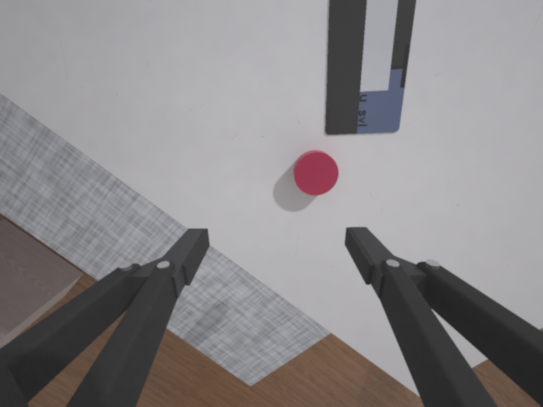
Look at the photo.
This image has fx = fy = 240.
- nearer to lens (pixel 428,193 / the card at 367,65): the card at 367,65
- the cap at 315,172 distance from viewpoint: 7.1 inches
- nearest pick (pixel 526,233, pixel 493,386): pixel 526,233
- greater camera distance (pixel 38,263, pixel 461,108): pixel 38,263
